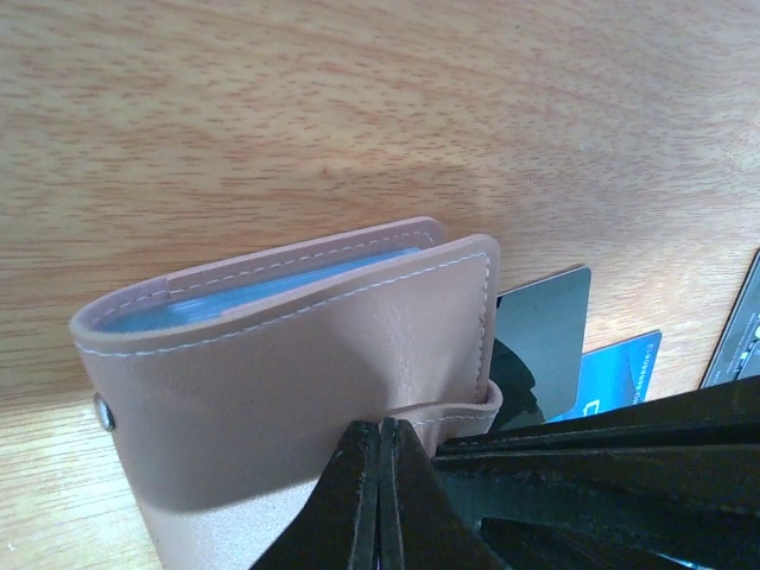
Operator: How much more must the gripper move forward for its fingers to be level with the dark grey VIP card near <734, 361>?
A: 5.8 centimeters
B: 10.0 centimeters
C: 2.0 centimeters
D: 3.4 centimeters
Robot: B
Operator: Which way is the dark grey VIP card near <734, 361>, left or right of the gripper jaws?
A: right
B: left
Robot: A
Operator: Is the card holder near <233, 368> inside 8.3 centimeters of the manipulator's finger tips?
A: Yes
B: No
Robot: A
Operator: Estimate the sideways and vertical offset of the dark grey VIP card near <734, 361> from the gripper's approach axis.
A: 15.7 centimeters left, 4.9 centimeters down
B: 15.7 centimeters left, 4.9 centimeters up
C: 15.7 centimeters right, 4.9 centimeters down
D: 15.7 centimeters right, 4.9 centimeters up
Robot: C
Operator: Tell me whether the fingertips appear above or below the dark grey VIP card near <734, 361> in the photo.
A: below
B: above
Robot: A
